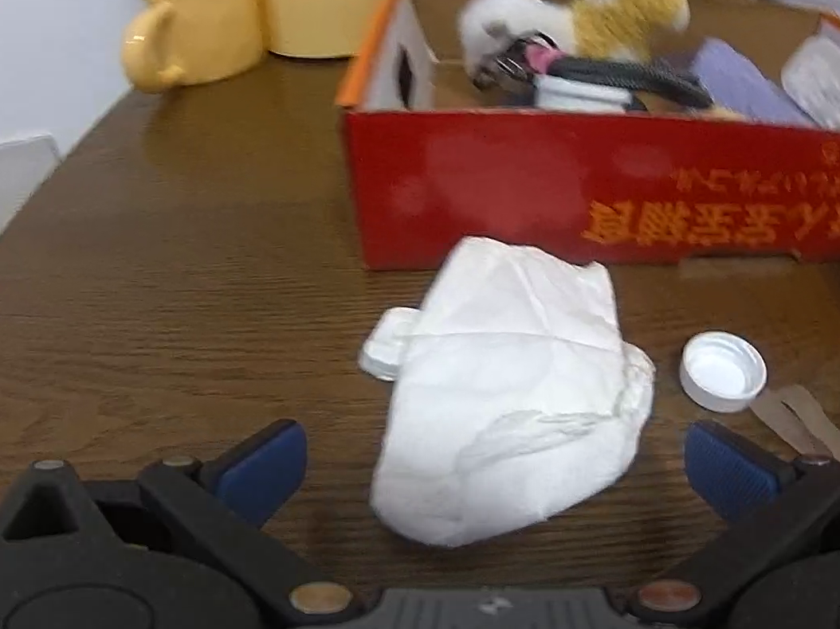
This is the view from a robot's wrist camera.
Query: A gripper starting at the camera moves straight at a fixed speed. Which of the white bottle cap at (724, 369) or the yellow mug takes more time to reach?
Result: the yellow mug
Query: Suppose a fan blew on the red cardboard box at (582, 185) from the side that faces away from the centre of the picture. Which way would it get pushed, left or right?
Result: left
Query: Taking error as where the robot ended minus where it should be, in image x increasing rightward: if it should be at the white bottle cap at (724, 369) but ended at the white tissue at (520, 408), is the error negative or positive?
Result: negative
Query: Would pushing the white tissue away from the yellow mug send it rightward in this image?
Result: yes
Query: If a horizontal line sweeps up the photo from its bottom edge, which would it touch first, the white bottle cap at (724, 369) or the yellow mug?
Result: the white bottle cap
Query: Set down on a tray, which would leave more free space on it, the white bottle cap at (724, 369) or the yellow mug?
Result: the white bottle cap
